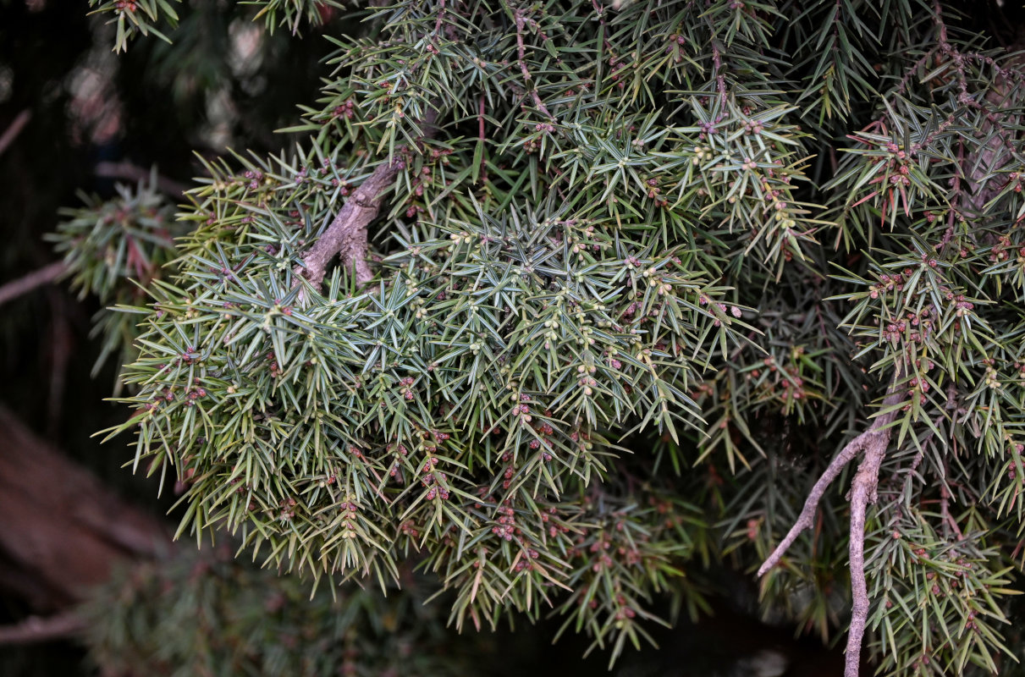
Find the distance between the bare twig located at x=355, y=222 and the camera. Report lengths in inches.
10.8 inches.
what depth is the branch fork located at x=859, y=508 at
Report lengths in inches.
10.2 inches.
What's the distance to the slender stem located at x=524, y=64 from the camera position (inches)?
10.5 inches.
